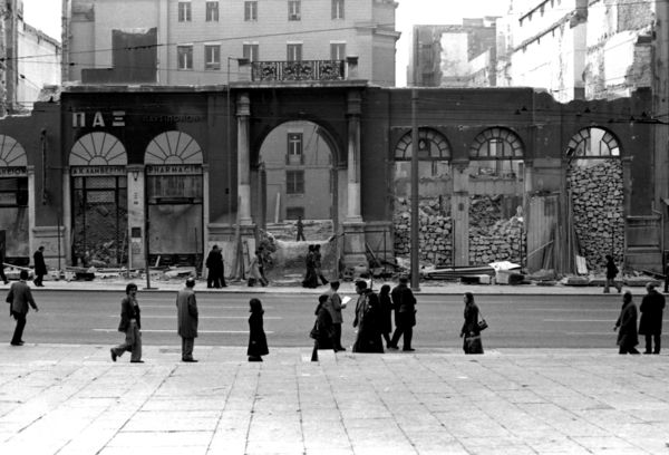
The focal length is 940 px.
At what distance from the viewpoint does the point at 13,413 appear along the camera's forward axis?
10617 mm

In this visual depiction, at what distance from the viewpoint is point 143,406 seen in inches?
435

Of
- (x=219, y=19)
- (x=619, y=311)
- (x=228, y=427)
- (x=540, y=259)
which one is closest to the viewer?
(x=228, y=427)

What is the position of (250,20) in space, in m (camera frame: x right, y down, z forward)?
(-4.83, -11.86, 53.62)

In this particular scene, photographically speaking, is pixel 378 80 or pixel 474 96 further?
pixel 378 80

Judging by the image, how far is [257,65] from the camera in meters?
37.0

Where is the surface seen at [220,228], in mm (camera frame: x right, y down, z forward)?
(-4526, 22, 37031)

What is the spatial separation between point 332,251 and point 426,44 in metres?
44.3

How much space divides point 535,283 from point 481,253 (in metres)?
3.68

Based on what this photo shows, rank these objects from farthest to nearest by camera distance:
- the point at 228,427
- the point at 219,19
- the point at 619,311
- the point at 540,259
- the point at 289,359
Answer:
1. the point at 219,19
2. the point at 540,259
3. the point at 619,311
4. the point at 289,359
5. the point at 228,427

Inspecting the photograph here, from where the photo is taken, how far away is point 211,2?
54031 millimetres

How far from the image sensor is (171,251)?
3788cm

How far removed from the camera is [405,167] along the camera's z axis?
6156 centimetres

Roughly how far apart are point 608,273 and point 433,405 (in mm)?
21595

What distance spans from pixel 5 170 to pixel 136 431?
100ft

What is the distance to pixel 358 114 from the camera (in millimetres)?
36969

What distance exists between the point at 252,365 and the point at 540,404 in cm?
541

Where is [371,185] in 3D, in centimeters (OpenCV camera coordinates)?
(149, -167, 3738)

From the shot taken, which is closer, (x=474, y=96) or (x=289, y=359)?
(x=289, y=359)

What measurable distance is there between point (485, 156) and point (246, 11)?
21748mm

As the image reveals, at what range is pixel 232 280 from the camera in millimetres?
34719

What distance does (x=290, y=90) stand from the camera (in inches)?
1460

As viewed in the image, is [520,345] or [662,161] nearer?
[520,345]
